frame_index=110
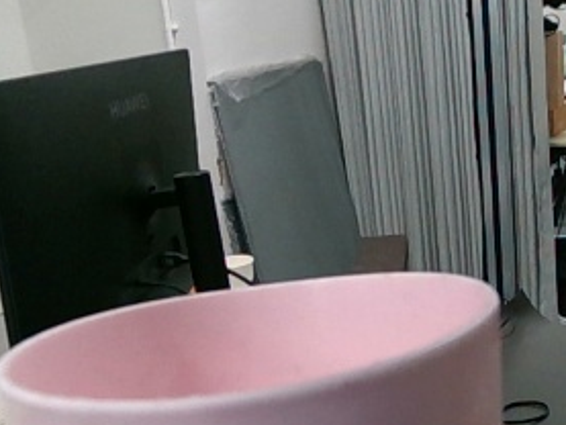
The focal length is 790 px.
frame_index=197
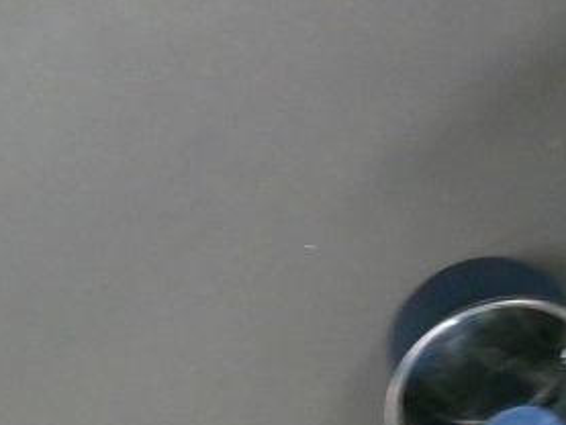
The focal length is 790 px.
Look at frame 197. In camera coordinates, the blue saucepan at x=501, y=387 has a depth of 580 millimeters.
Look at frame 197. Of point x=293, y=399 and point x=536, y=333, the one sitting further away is point x=293, y=399.
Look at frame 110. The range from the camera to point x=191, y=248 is 929 millimeters.
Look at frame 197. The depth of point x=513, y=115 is 570 millimeters.
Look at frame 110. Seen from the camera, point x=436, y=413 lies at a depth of 89 millimeters.
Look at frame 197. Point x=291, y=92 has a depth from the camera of 570 millimeters.
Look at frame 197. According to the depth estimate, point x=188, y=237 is 610 millimeters from the camera.
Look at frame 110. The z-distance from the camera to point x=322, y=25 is 2628 millimeters.
